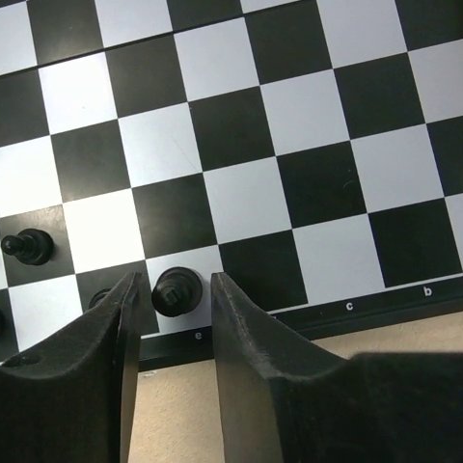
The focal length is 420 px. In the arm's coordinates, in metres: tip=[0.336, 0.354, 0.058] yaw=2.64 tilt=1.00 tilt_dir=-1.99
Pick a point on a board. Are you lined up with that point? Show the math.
Board: pixel (290, 144)
Going straight down, the gripper lands at: (183, 280)
Gap right in the picture ≈ 0.045 m
Gap up in the picture ≈ 0.058 m
Picture right, in the arm's axes = (cos(yaw), sin(yaw)) = (cos(2.64), sin(2.64)) = (-0.877, 0.481)
Picture up, in the arm's axes = (-sin(yaw), cos(yaw)) = (-0.481, -0.877)
Move = gap right × picture right + gap up × picture up = 0.045 × (-0.877, 0.481) + 0.058 × (-0.481, -0.877) = (-0.067, -0.029) m
Goal = tip + move = (0.336, 0.354) + (-0.067, -0.029) = (0.269, 0.325) m
Distance to move = √((-0.067)² + (-0.029)²) = 0.073 m
Lined up (within 0.02 m)? 0.073 ≥ 0.02, so no
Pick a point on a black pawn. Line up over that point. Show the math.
Black pawn: pixel (29, 245)
Going straight down, the gripper lands at: (183, 280)
Gap right in the picture ≈ -0.064 m
Gap up in the picture ≈ 0.015 m
Picture right, in the arm's axes = (cos(yaw), sin(yaw)) = (cos(2.64), sin(2.64)) = (-0.877, 0.481)
Picture up, in the arm's axes = (-sin(yaw), cos(yaw)) = (-0.481, -0.877)
Move = gap right × picture right + gap up × picture up = -0.064 × (-0.877, 0.481) + 0.015 × (-0.481, -0.877) = (0.049, -0.044) m
Goal = tip + move = (0.336, 0.354) + (0.049, -0.044) = (0.385, 0.310) m
Distance to move = √(0.049² + (-0.044)²) = 0.066 m
Already lined up (within 0.02 m)? 0.066 ≥ 0.02, so no
